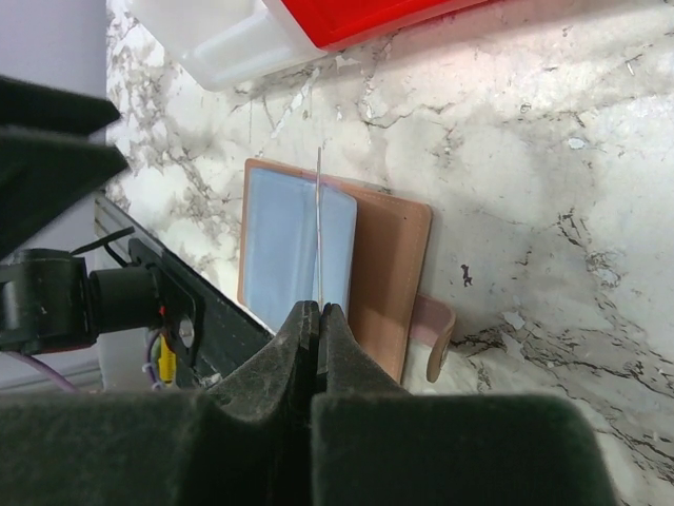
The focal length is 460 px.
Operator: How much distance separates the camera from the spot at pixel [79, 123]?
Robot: roughly 25.5 cm
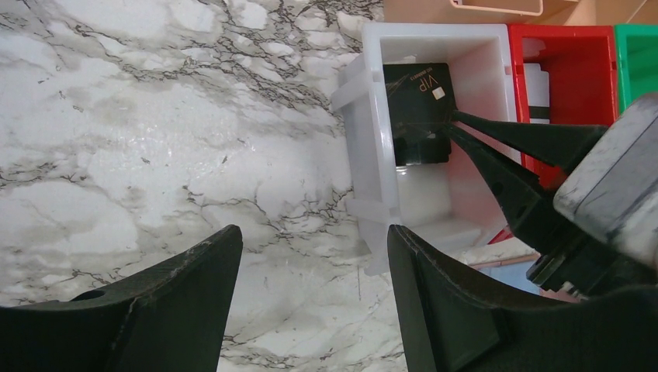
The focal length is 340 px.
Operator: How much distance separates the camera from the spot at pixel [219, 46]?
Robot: roughly 25.7 cm
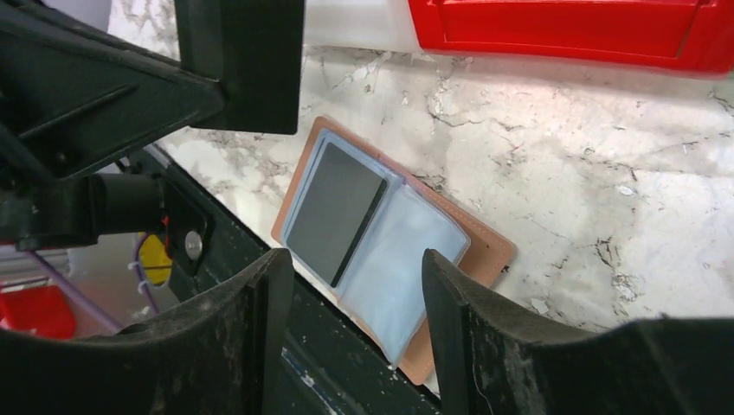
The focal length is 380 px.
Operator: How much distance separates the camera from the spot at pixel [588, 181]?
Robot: roughly 17.2 cm
